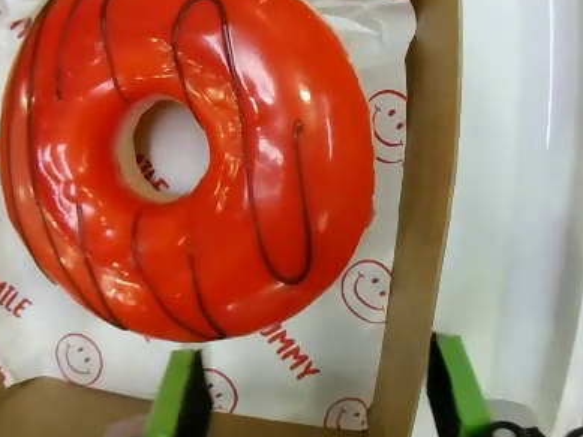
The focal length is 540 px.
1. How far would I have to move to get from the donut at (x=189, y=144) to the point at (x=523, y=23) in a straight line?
9.4 centimetres
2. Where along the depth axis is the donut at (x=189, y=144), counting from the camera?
14.3 centimetres
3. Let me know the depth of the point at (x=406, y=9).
11.7 centimetres
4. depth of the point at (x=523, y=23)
12.6 centimetres
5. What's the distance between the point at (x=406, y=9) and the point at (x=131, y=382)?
13.6 centimetres
